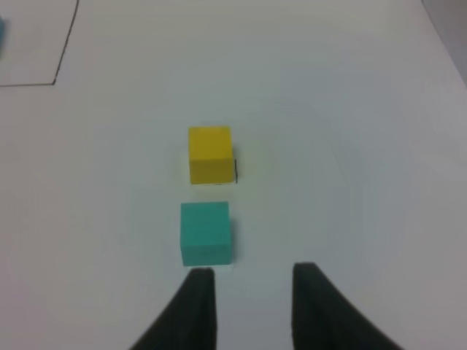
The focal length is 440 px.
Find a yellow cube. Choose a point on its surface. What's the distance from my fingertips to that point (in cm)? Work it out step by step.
Where the fingertips would meet: at (244, 286), depth ≈ 12.0 cm
Yellow cube: at (211, 152), depth ≈ 40.6 cm
Forward = object depth - fingertip depth = 40.6 - 12.0 = 28.6 cm
Right of the fingertips ≈ -2.4 cm
Down from the fingertips ≈ -5.1 cm
Total distance = √(forward² + right² + down²) = √(28.6² + (-2.4)² + (-5.1)²) = 29.2 cm
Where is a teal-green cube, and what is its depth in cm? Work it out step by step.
Position in the image: (205, 230)
Edge pixels: (204, 203), (206, 265)
Apparent span = √((206 - 204)² + (265 - 203)²) = 62 px
Actual span ≈ 5.2 cm
Depth = focal length × actual span / apparent span = 440 × 5.2 / 62 = 36.9 cm
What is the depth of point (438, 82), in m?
0.537
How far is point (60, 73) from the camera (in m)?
0.519
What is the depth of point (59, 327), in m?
0.341
